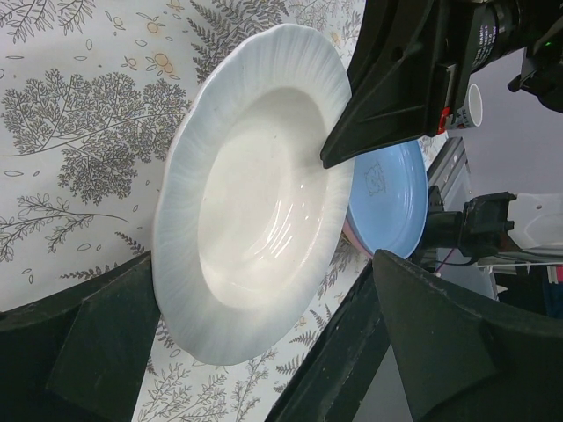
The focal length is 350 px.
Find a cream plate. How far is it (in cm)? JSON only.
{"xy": [249, 219], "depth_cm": 21.1}
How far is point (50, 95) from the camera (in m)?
0.214
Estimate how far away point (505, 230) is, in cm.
46.9
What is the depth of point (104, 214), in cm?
23.5
